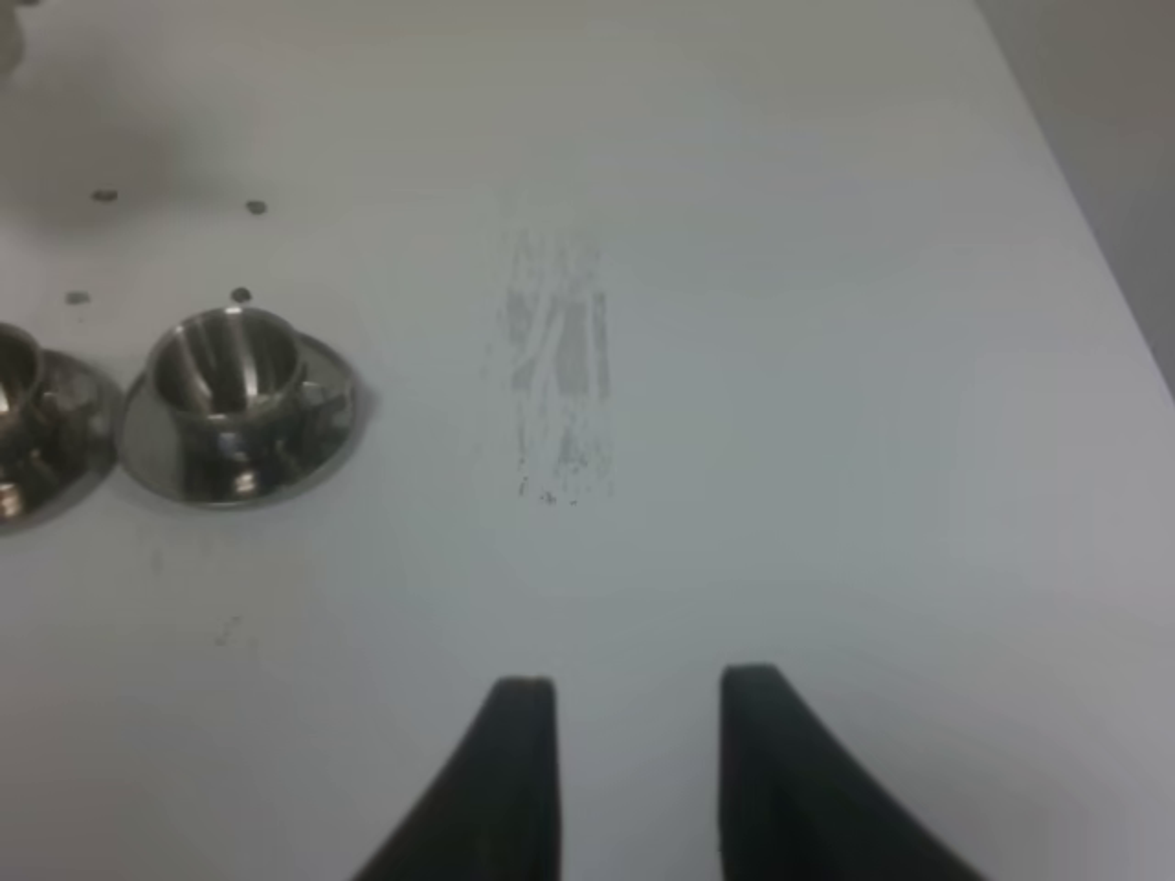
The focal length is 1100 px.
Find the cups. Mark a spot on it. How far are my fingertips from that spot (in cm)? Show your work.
Where the fingertips would meet: at (626, 731), depth ≈ 12.0 cm
Cups: at (228, 368), depth ≈ 43.9 cm
Forward = object depth - fingertip depth = 43.9 - 12.0 = 31.9 cm
Right of the fingertips ≈ -14.5 cm
Down from the fingertips ≈ -6.2 cm
Distance = √(forward² + right² + down²) = √(31.9² + (-14.5)² + (-6.2)²) = 35.6 cm
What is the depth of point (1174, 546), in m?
0.430
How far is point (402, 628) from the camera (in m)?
0.399
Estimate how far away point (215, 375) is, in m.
0.437
